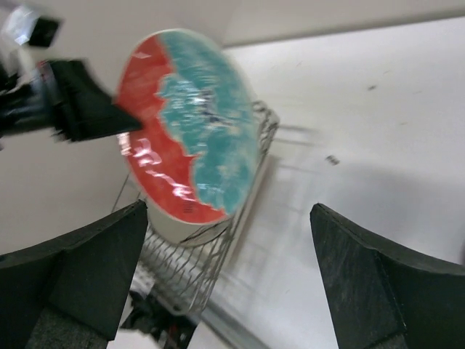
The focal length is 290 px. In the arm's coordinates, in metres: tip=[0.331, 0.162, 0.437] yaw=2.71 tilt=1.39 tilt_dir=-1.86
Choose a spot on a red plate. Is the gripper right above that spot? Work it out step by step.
Red plate: at (192, 123)
Going straight down, the gripper lands at: (403, 280)
Offset right in the image ≈ -0.105 m
Offset up in the image ≈ 0.137 m
Image right, in the arm's axes = (cos(yaw), sin(yaw)) = (cos(2.71), sin(2.71)) = (-0.908, 0.418)
Image up, in the arm's axes = (-sin(yaw), cos(yaw)) = (-0.418, -0.908)
Move = offset right × image right + offset up × image up = -0.105 × (-0.908, 0.418) + 0.137 × (-0.418, -0.908) = (0.038, -0.168) m
Goal = tip + move = (0.331, 0.162) + (0.038, -0.168) = (0.369, -0.006) m
Length of the move = √(0.038² + (-0.168)²) = 0.172 m
Lined up (within 0.02 m)? 0.172 ≥ 0.02, so no
